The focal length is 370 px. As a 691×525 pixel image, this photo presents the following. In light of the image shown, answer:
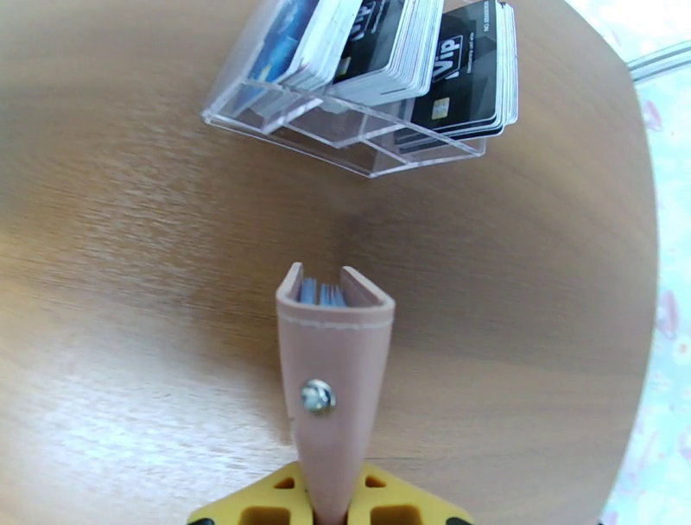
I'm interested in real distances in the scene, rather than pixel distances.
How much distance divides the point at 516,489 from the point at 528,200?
0.742 ft

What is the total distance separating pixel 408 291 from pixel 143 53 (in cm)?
20.3

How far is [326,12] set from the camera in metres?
0.117

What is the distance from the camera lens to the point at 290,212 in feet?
0.571

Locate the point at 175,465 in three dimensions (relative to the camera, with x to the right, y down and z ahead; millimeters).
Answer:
(-84, 93, 156)

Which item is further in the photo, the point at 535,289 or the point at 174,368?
the point at 535,289

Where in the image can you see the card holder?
[332,363]

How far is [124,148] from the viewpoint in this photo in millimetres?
147

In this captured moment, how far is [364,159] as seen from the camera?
0.186 metres

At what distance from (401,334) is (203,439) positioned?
11.8cm

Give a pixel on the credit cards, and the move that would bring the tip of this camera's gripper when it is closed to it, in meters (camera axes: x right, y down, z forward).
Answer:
(457, 68), offset (0.051, -0.146, 0.043)

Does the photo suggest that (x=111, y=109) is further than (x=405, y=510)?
Yes

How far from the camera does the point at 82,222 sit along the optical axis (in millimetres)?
141

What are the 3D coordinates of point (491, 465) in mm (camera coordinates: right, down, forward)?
(111, 130, 221)

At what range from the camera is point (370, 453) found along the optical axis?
190mm

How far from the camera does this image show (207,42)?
157mm

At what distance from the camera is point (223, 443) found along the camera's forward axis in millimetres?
164

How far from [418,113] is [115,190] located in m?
0.147
